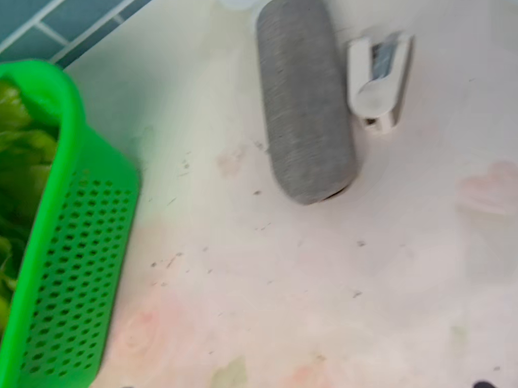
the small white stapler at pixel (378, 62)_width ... 3.8 cm
